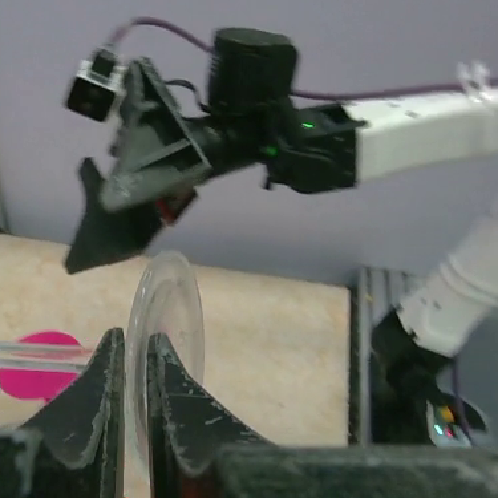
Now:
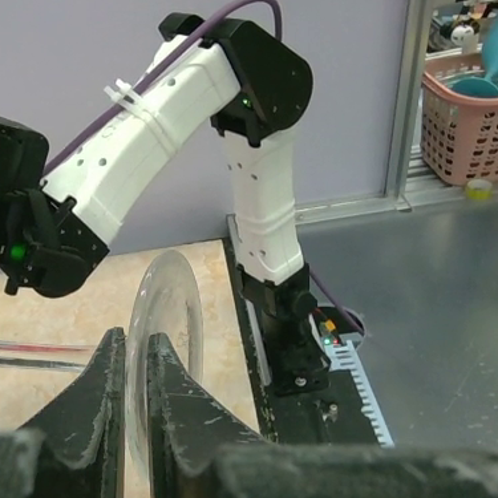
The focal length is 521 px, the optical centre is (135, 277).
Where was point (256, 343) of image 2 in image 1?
[363, 406]
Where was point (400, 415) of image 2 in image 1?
out of view
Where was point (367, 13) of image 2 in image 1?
out of view
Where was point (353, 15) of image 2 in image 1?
out of view
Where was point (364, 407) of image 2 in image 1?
out of view
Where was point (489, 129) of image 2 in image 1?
out of view
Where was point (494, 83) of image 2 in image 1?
out of view
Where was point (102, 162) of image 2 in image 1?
moved
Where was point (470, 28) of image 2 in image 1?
out of view
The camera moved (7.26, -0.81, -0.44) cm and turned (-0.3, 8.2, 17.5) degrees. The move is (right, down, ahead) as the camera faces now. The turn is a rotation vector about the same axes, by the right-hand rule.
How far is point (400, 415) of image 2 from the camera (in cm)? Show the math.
Same point in image 1: out of view, so can't triangulate
Estimated depth ≈ 61.6 cm
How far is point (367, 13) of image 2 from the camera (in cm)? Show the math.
Same point in image 1: out of view, so can't triangulate
Estimated depth ≈ 74.3 cm
